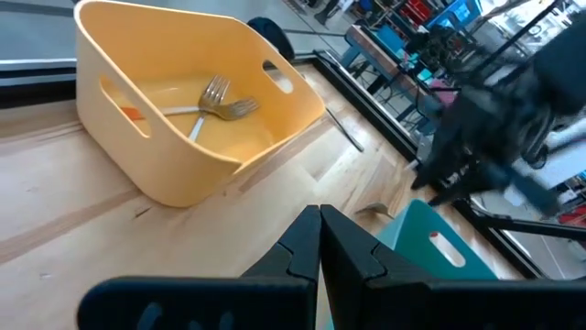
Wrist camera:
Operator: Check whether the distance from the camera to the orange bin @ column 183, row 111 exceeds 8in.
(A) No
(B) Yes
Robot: B
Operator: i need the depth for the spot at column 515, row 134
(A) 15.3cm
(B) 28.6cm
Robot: B
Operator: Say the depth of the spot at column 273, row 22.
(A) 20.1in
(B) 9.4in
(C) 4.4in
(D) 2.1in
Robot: A
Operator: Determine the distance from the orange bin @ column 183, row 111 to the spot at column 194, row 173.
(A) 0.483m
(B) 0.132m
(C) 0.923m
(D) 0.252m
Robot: B
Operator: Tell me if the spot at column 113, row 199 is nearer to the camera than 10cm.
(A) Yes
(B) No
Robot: B
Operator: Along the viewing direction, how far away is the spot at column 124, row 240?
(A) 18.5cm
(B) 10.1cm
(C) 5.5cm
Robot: A
